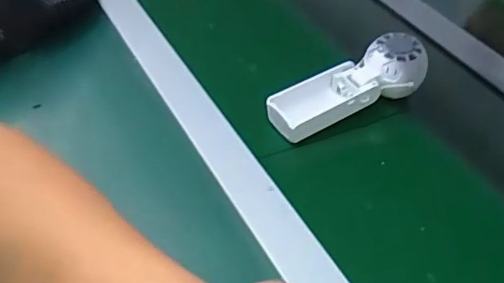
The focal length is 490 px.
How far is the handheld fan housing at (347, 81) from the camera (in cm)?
47.9
